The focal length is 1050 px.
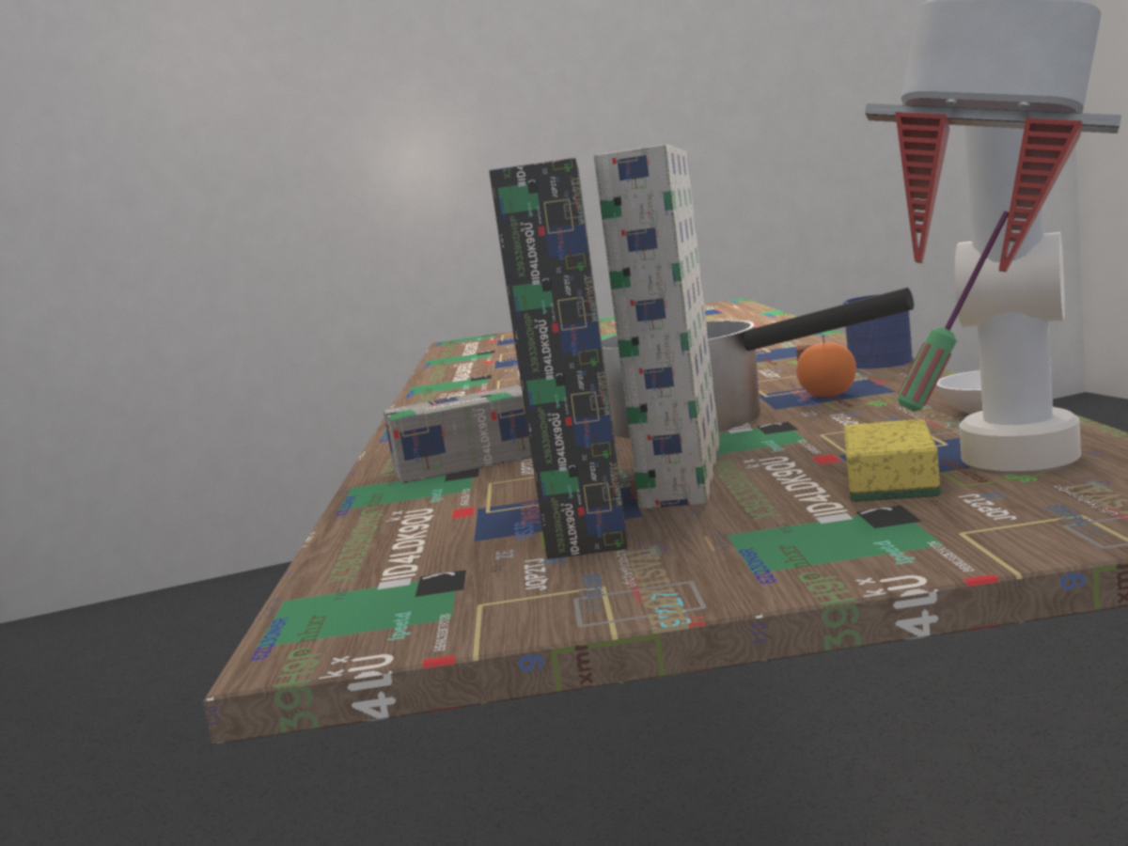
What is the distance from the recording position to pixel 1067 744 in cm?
205.7

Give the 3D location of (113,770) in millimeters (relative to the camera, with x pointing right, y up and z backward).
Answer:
(-1073, -827, -2509)

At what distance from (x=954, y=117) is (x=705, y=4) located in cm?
385.5

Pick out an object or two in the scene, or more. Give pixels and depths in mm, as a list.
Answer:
- mug (880, 340): 1272 mm
- sponge (891, 461): 768 mm

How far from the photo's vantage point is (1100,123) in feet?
1.674

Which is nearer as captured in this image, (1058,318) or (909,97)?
(909,97)

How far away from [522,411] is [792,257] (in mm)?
3503

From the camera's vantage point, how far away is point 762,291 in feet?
14.236

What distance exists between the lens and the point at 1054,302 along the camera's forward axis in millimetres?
761

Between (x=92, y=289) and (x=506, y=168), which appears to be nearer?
(x=506, y=168)

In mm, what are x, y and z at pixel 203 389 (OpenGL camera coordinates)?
(-1300, 120, -3799)

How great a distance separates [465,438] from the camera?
3.437ft

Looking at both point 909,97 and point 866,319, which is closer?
point 909,97

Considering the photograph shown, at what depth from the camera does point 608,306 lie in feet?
13.674

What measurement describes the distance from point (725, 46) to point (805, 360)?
10.916 feet

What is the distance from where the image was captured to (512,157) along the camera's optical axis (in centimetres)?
397.4

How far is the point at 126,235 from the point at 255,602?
4.410 ft

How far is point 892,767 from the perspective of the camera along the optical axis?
206.1 cm
